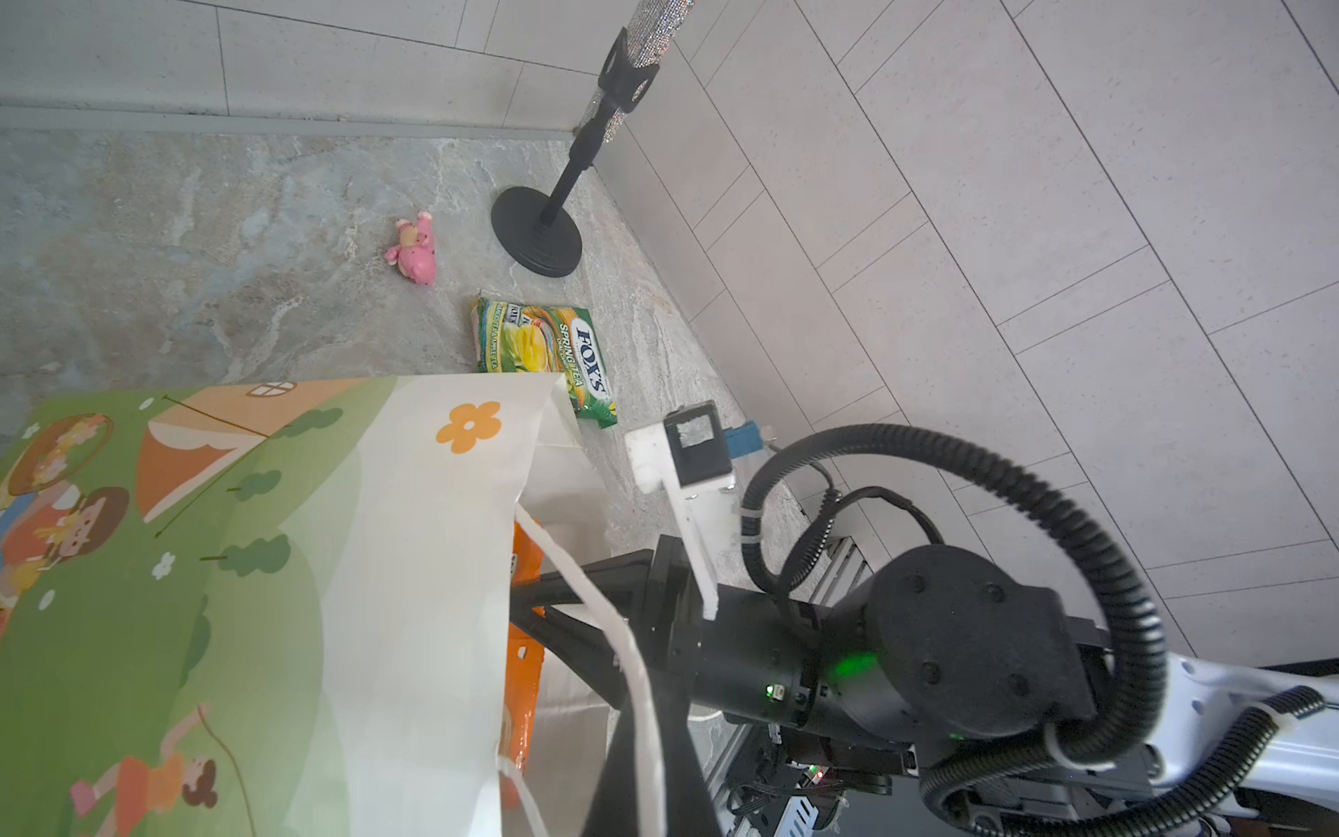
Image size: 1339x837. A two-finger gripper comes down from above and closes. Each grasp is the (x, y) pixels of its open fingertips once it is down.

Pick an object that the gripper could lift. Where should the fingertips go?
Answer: [[378, 247], [439, 256]]

